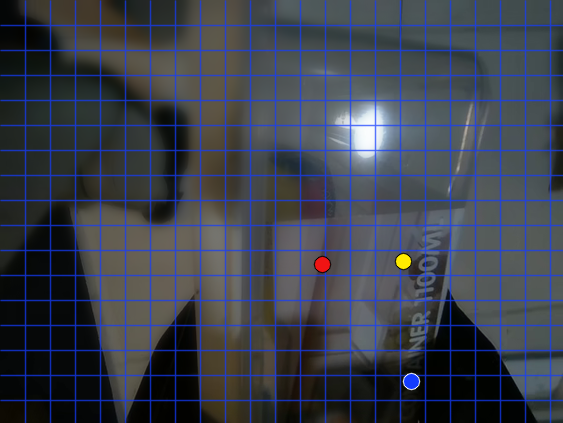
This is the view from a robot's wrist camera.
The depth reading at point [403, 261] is 7 centimetres.
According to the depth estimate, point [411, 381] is 7 centimetres from the camera.
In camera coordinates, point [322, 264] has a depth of 7 centimetres.
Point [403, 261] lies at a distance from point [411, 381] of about 3 centimetres.
